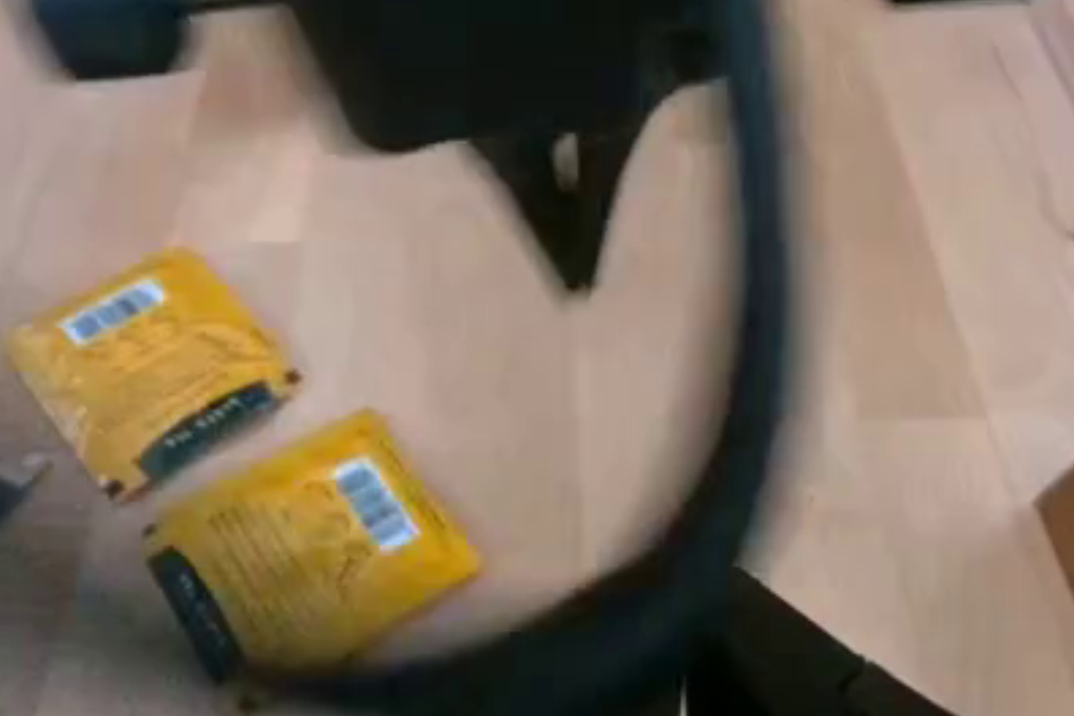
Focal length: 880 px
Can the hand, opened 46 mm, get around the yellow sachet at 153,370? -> No
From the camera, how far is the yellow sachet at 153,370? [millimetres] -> Approx. 268 mm
